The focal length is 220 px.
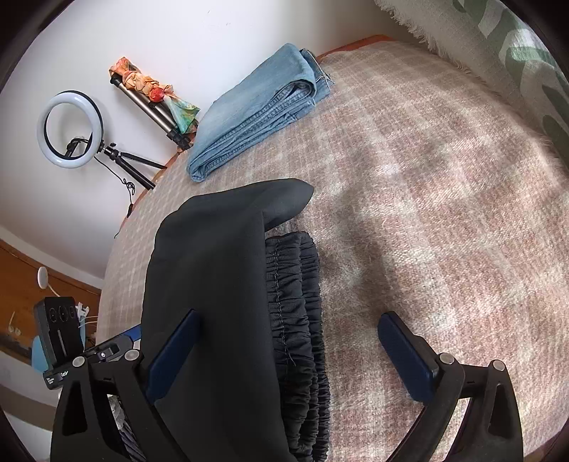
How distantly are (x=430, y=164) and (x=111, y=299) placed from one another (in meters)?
0.712

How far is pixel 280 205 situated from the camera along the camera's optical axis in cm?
16.5

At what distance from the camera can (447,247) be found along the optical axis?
4.16 inches

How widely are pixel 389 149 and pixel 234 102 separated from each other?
313 mm

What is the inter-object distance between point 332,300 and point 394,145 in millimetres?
138

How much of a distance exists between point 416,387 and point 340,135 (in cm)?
21.6

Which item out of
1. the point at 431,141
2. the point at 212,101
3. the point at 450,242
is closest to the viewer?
the point at 450,242

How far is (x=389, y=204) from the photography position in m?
0.138

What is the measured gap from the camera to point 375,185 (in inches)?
5.97

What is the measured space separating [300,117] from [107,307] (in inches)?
27.15

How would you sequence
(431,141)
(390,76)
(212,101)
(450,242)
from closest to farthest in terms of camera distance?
(450,242), (431,141), (390,76), (212,101)

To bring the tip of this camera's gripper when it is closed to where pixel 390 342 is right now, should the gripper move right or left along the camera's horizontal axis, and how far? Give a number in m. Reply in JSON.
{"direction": "right", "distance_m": 0.049}

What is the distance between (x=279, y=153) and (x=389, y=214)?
155 mm

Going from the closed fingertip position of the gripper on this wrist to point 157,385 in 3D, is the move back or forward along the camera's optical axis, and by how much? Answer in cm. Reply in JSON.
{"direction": "back", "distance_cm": 7.0}

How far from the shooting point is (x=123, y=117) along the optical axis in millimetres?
401

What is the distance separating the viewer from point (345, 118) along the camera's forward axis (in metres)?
0.202

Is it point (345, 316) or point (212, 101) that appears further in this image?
point (212, 101)

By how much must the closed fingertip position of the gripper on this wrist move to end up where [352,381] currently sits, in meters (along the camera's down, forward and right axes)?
(0.045, -0.019, 0.039)

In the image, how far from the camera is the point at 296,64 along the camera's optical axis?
0.819 ft

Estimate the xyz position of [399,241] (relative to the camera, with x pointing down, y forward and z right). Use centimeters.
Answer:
(-0.3, 12.4, 7.0)

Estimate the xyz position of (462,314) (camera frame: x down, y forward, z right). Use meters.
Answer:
(0.036, 0.085, 0.094)

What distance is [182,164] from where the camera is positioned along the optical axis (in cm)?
44.0

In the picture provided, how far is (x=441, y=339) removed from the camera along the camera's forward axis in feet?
0.288

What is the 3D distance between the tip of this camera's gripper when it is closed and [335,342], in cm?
3.8

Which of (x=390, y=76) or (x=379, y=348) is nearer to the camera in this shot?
(x=379, y=348)

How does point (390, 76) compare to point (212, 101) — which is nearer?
point (390, 76)

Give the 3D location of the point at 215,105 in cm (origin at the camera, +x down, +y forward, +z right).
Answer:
(-29.8, 37.5, -15.1)
